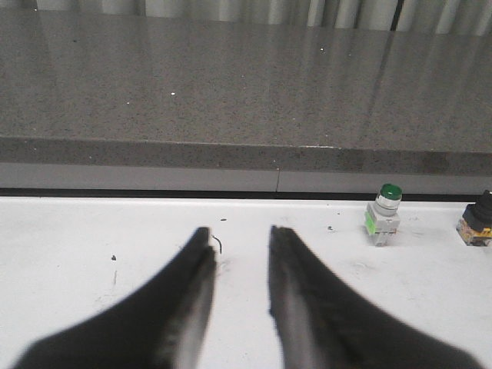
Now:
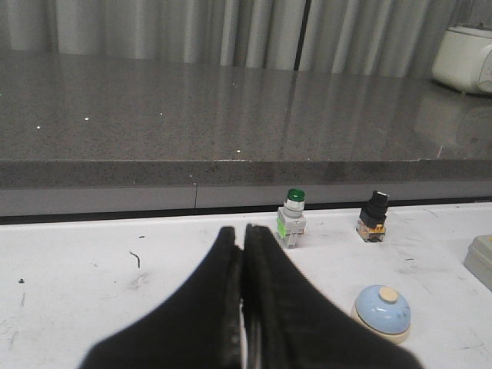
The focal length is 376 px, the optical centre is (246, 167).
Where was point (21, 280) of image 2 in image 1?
[114, 257]
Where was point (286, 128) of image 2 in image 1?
[381, 107]
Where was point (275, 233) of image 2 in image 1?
[362, 226]
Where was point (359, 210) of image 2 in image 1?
[463, 206]
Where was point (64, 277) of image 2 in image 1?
[152, 257]
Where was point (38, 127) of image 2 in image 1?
[128, 102]
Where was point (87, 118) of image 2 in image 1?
[173, 93]
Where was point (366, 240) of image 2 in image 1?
[468, 243]
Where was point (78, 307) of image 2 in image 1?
hidden
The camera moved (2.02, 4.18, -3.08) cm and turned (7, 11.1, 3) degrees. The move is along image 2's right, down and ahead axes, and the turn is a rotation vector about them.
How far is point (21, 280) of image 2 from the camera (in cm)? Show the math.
In image 1: (114, 257)
Lens distortion: small
Without the rotation = (114, 257) rotated by (-7, -11.1, -3) degrees = (24, 329)
Parallax in y = 329 - 280 = 49 px
Pixels from centre = 329 - 167 = 162 px
Depth = (focal length × move down - pixels from centre × move ahead) / parallax = (376 × 4.18 - 162 × (-3.08)) / 49 = (1571.68 - (-498.96)) / 49 = 2070.64 / 49 = 42.3 cm
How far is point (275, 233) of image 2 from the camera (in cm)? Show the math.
In image 1: (362, 226)
Lens distortion: small
Without the rotation = (362, 226) rotated by (-7, -11.1, -3) degrees = (292, 267)
Parallax in y = 267 - 233 = 34 px
Pixels from centre = 267 - 167 = 100 px
Depth = (focal length × move down - pixels from centre × move ahead) / parallax = (376 × 4.18 - 100 × (-3.08)) / 34 = (1571.68 - (-308)) / 34 = 1879.68 / 34 = 55.3 cm
